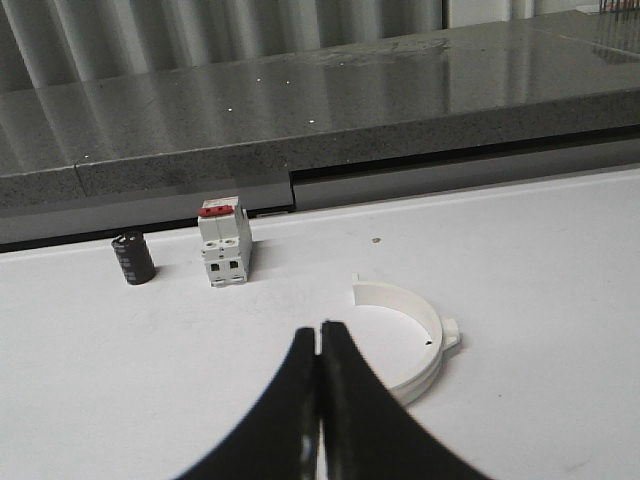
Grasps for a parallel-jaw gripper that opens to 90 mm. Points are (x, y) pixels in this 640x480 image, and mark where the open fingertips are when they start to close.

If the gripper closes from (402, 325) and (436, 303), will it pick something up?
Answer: Yes

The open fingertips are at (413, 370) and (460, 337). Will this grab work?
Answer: No

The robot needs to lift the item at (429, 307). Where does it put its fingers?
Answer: [[400, 325], [456, 313]]

